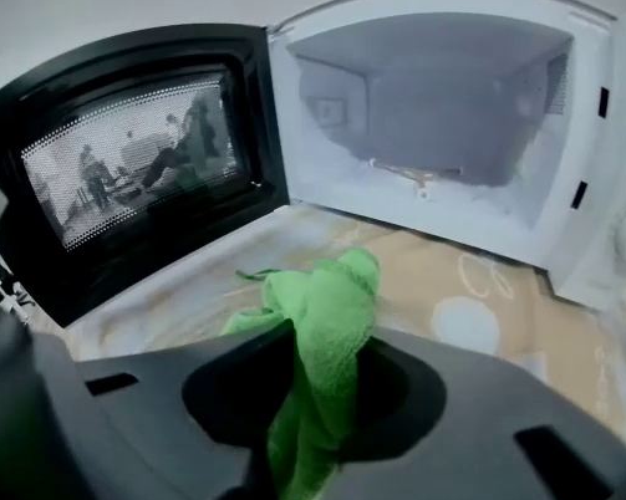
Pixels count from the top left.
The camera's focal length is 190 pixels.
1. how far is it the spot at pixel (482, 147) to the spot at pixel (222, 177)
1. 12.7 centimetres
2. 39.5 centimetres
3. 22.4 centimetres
2. 39.5 centimetres
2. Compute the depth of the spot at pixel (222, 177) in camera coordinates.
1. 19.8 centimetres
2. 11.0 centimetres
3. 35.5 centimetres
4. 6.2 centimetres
1. 19.8 centimetres
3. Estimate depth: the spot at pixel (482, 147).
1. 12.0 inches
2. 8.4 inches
2. 8.4 inches
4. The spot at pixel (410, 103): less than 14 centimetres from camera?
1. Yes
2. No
2. No
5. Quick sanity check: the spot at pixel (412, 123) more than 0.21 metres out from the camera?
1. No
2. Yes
2. Yes
